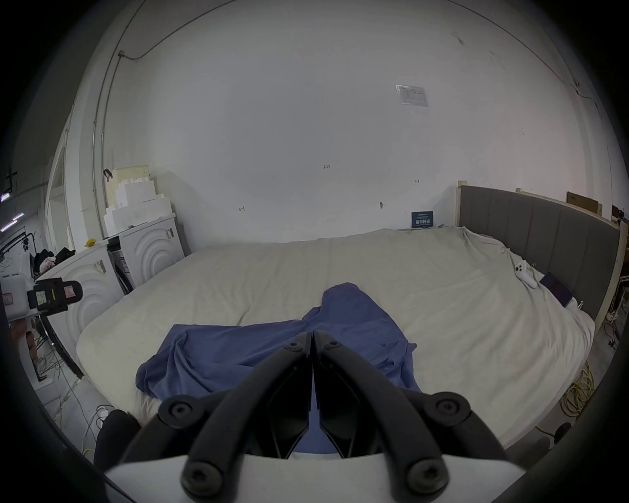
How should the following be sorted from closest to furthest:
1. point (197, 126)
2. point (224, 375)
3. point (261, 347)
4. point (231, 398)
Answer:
point (231, 398), point (224, 375), point (261, 347), point (197, 126)

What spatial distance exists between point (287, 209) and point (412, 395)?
1.27 metres

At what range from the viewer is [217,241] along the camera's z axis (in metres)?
1.39

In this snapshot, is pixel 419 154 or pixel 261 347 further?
pixel 419 154

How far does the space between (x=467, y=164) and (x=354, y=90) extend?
3.209 feet

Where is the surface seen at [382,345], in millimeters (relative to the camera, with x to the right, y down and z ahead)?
(146, 202, 353)

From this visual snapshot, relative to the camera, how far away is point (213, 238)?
1.39 metres

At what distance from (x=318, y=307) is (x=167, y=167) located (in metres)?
1.73

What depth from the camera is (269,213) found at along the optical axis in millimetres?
1271

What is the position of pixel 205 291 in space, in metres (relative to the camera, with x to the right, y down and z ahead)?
(-0.448, 0.164, 0.670)

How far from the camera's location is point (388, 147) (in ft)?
3.42

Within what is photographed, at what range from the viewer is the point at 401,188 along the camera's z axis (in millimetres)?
1127

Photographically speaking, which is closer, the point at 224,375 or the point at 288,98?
the point at 224,375

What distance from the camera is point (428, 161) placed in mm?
1036

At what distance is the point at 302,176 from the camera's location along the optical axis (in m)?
1.17

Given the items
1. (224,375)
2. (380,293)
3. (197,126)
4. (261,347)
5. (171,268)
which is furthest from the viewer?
(197,126)

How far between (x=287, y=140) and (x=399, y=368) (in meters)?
1.30

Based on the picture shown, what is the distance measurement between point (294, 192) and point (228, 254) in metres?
0.59

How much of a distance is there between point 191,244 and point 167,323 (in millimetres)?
1159

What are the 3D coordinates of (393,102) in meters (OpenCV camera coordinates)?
(0.534, -1.007, 0.919)

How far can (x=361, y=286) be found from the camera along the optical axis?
1.990 ft

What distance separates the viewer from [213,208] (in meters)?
1.29

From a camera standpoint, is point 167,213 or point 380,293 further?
point 167,213
